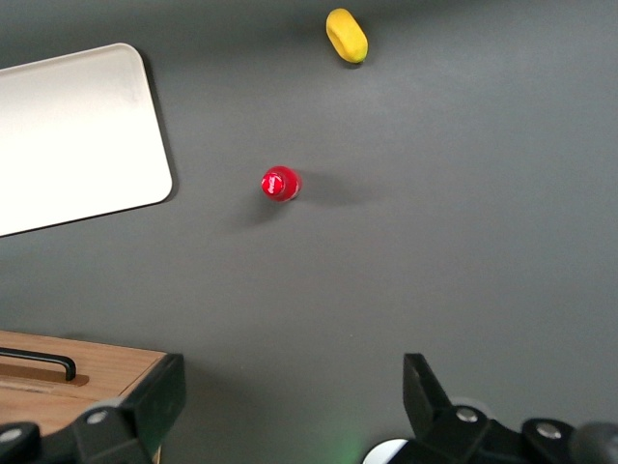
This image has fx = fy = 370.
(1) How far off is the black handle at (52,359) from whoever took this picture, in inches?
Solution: Relative to the camera, the black handle at (52,359) sits at a depth of 22.7 in.
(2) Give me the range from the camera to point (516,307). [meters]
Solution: The camera is separated from point (516,307) by 0.664 m.
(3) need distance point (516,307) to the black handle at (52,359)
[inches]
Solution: The distance from point (516,307) to the black handle at (52,359) is 30.7 in.
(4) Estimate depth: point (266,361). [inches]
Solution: The depth of point (266,361) is 27.0 in.
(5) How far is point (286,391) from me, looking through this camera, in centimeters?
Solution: Relative to the camera, point (286,391) sits at a depth of 69.2 cm.
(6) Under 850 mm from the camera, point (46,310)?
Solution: yes
